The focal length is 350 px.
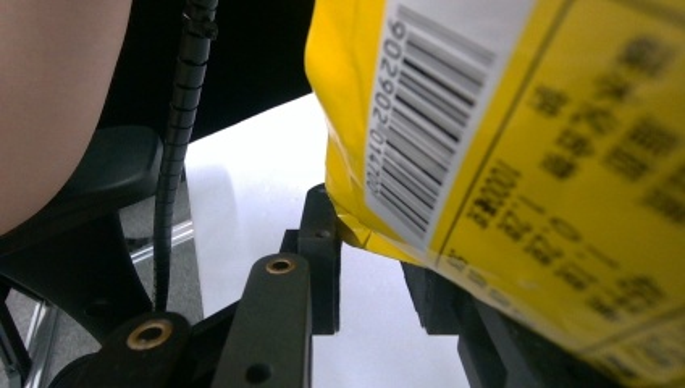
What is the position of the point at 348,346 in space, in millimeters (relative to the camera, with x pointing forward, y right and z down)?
(202, 4, 88)

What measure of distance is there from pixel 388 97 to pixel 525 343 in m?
0.05

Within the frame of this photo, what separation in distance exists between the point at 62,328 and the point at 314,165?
1.30 metres

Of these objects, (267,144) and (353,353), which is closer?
(353,353)

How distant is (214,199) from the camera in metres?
0.31

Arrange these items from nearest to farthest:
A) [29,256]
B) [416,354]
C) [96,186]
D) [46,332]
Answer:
[416,354] < [96,186] < [29,256] < [46,332]

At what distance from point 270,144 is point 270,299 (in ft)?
0.96

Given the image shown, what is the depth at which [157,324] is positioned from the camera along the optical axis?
2.48 inches

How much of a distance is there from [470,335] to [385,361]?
13.1cm

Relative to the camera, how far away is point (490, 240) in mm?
64

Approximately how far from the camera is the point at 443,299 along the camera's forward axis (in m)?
0.09

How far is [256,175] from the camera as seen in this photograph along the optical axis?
12.60 inches

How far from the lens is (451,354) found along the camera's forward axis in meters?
0.19

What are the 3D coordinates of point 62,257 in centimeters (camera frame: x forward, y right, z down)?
(27.6, -22.1, 5.1)

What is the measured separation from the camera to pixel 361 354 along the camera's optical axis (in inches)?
7.77

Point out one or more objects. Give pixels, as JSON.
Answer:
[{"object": "bag", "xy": [525, 162]}]

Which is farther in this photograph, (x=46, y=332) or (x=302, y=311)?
(x=46, y=332)

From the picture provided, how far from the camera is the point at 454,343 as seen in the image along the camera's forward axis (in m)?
0.19
